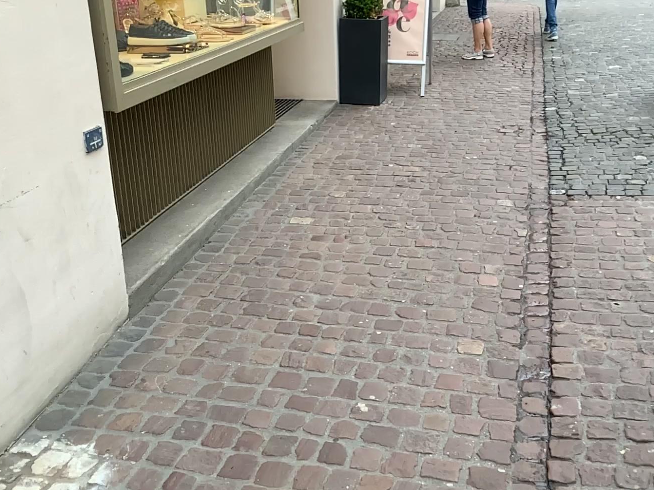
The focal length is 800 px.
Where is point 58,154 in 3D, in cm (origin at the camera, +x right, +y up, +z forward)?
(-86, 29, 258)

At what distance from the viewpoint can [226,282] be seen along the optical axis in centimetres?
340

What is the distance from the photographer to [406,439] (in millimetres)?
2375

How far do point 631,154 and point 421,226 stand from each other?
1.75 meters

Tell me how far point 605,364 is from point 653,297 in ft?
1.94

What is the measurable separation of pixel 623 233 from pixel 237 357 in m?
2.00

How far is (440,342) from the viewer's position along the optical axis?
9.51 feet

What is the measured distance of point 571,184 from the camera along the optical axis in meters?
4.43

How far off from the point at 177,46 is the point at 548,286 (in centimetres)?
211

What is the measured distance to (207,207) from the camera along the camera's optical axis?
13.2ft

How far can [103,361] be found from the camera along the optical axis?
284cm

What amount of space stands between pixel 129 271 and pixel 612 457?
6.59 feet

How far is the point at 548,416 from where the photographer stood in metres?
2.45

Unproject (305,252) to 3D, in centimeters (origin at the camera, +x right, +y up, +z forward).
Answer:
(-10, -3, 367)

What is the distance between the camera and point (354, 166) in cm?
485

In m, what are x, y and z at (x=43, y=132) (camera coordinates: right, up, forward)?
(-0.87, 0.35, 2.48)

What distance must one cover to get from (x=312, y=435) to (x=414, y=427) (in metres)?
0.31

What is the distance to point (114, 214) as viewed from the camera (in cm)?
290
